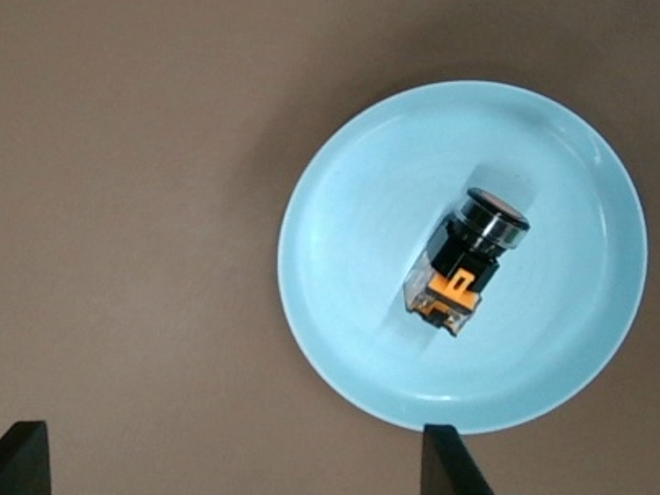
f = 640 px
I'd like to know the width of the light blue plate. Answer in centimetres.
18.4 cm
